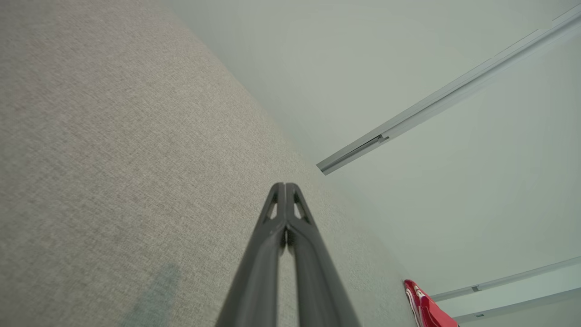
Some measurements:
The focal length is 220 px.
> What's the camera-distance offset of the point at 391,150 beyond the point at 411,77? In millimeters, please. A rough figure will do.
138
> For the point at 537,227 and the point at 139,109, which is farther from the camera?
point at 537,227
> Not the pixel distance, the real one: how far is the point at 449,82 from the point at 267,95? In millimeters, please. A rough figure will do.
505
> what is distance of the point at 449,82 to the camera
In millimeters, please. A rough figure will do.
594
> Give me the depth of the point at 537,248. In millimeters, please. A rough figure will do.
853
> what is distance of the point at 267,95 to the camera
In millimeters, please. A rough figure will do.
677
